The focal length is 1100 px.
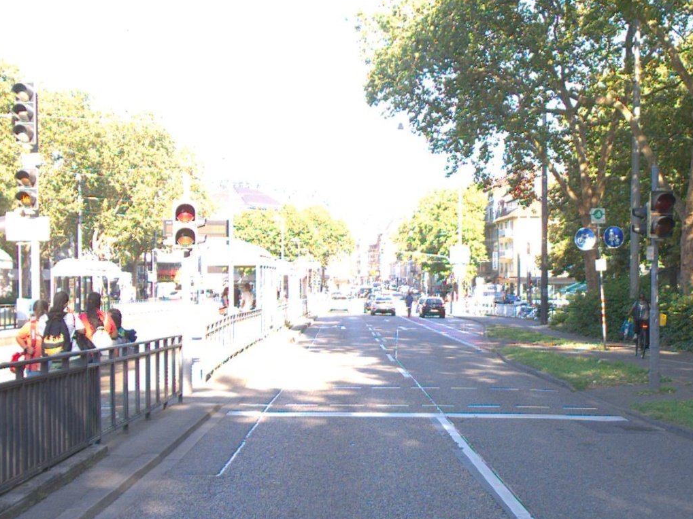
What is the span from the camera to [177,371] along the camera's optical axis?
15.9 meters

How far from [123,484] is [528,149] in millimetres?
40811

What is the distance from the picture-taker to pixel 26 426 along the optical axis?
8354 mm

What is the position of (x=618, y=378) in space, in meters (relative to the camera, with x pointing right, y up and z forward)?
(5.12, -2.13, 20.46)

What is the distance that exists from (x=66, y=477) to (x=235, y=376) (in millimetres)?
11705

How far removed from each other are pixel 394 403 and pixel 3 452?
31.7 feet

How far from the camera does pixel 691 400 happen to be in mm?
15668

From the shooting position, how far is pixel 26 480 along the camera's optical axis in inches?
327

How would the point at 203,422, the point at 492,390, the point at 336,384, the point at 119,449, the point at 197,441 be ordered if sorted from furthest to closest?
the point at 336,384
the point at 492,390
the point at 203,422
the point at 197,441
the point at 119,449

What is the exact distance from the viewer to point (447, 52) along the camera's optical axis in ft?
106

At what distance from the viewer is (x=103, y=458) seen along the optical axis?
10.3 meters

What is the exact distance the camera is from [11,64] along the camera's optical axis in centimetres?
7311

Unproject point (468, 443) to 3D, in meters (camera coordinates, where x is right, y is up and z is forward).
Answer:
(1.37, -1.98, 12.31)

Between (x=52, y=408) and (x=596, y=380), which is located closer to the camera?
(x=52, y=408)

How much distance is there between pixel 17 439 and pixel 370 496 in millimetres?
2808

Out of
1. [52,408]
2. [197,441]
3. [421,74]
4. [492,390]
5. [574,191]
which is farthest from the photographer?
[574,191]

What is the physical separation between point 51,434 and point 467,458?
4.24m

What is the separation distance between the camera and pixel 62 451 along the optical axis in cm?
940

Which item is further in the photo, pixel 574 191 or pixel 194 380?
pixel 574 191

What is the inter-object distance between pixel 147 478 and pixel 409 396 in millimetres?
8673

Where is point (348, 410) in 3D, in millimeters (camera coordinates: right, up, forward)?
(31, -2107, 15958)

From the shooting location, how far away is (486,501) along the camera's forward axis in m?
8.69

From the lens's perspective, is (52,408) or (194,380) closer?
(52,408)
